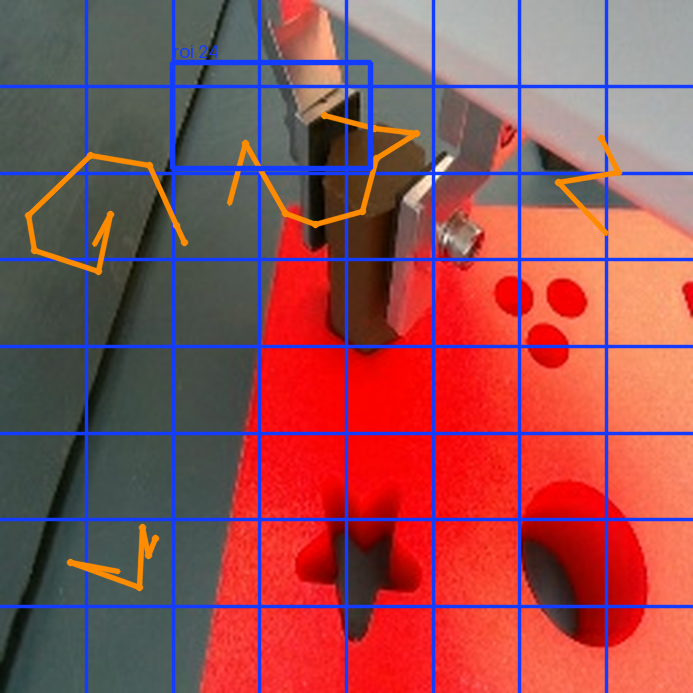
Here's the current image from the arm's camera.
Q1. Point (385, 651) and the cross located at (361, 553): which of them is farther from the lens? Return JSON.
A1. {"estimate": "cross located at (361, 553)"}

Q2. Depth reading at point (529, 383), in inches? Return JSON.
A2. {"estimate_in": 5.8}

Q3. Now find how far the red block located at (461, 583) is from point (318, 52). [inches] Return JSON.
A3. {"estimate_in": 4.9}

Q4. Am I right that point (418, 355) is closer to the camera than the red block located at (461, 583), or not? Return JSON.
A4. {"estimate": false}

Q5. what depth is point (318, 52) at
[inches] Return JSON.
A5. {"estimate_in": 4.9}

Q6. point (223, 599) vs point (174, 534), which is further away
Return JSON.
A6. {"estimate": "point (174, 534)"}

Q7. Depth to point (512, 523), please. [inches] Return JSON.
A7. {"estimate_in": 5.0}

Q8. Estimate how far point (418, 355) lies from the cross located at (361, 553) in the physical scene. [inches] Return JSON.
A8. {"estimate_in": 2.3}

